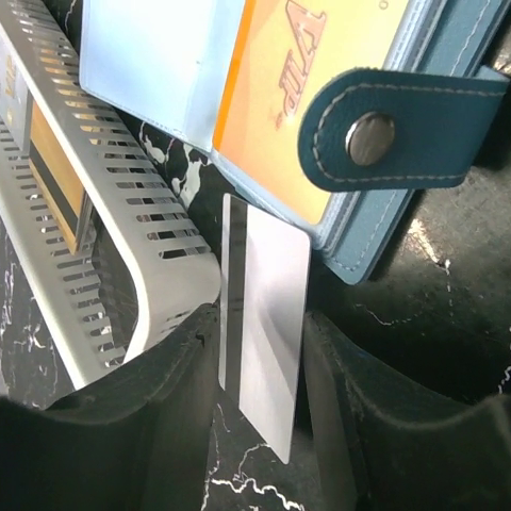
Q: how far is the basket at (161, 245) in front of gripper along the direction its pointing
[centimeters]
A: 2.9 centimeters
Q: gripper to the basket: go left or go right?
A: left
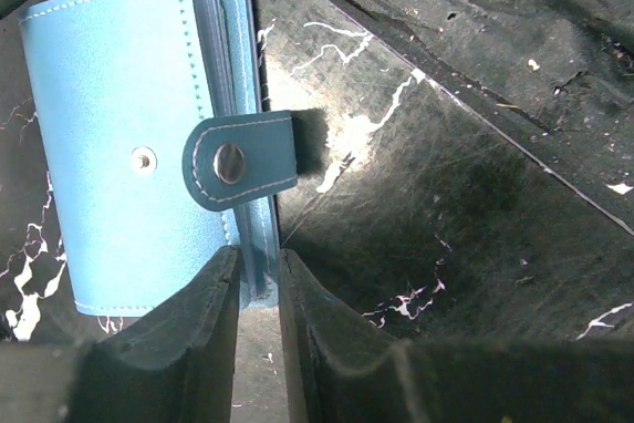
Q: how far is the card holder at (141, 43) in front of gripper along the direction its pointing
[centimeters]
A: 4.1 centimeters
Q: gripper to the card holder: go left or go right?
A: left
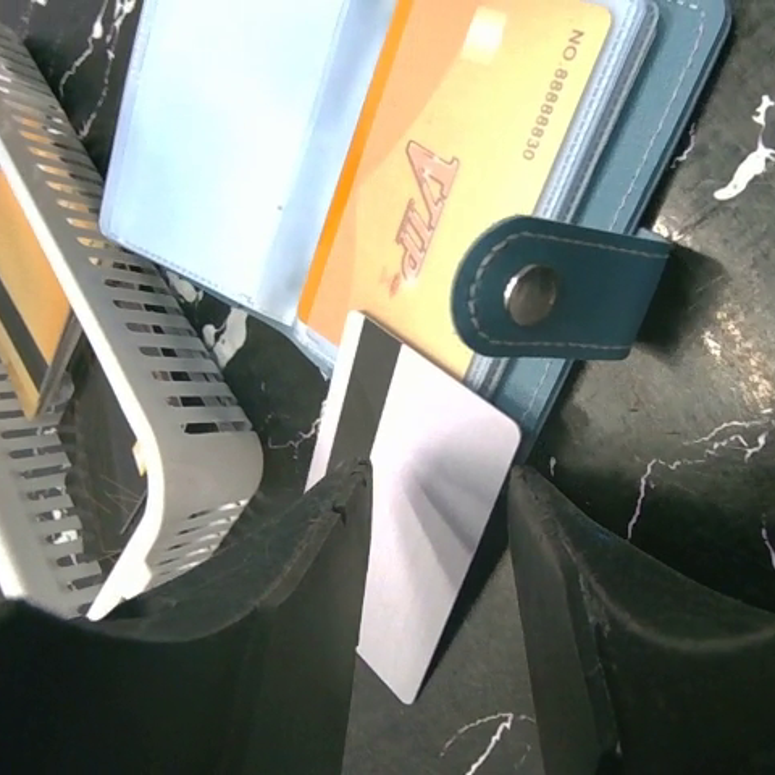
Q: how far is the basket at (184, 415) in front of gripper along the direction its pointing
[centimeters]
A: 3.1 centimeters
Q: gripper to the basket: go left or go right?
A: left
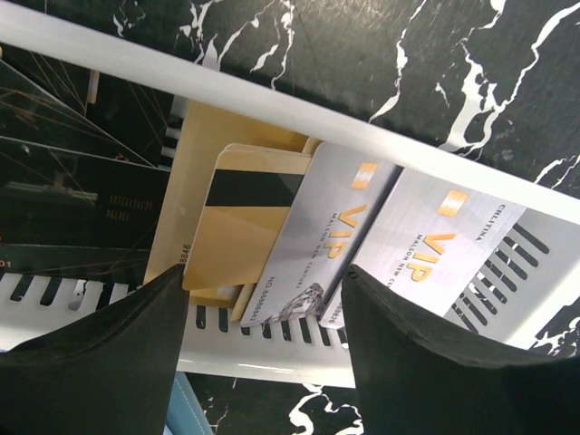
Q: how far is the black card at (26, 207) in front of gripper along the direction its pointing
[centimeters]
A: 0.7 centimeters
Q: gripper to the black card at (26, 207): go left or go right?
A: left
